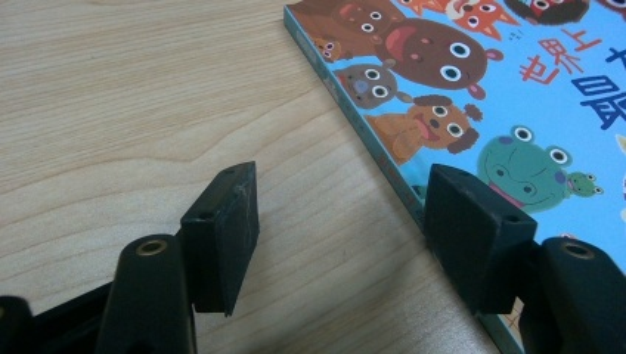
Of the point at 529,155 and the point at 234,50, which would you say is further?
the point at 234,50

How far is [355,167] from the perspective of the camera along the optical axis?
12.5 centimetres

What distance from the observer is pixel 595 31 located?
15.9 cm

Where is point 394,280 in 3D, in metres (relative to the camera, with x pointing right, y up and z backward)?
(0.027, -0.034, -0.105)

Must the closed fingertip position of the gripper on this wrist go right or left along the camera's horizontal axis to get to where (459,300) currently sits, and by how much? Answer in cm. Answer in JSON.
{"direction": "right", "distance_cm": 3.8}

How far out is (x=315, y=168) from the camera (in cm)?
12.4

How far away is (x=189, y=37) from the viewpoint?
15.5cm

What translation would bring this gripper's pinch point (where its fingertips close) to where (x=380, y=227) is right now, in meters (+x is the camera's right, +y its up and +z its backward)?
(0.014, -0.011, -0.001)

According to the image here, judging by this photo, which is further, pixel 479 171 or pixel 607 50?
pixel 607 50

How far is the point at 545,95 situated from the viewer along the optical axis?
0.140m

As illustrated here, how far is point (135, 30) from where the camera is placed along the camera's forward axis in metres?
0.155

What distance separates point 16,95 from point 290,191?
0.122 meters

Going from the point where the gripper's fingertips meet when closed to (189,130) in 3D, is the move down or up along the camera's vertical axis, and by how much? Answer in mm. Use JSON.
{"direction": "up", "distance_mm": 26}

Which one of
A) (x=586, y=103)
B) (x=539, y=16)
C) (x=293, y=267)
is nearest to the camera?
(x=293, y=267)

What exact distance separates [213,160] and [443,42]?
4.71 inches

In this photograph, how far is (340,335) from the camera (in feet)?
0.318

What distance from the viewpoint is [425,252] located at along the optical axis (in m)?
0.111

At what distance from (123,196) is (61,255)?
25 mm

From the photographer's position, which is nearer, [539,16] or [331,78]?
[331,78]

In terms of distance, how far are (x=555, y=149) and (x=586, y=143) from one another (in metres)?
0.014

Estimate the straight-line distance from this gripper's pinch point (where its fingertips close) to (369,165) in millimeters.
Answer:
21

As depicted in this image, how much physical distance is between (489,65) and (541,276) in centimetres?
11.6

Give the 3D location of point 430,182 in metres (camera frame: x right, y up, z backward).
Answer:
(0.034, -0.001, -0.093)

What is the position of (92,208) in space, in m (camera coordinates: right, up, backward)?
(-0.077, -0.011, -0.111)

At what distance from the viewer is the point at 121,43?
0.150 metres

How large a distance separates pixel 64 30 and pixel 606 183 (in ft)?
0.798

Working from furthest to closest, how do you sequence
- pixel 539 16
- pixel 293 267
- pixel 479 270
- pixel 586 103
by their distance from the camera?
pixel 539 16 > pixel 586 103 > pixel 293 267 > pixel 479 270
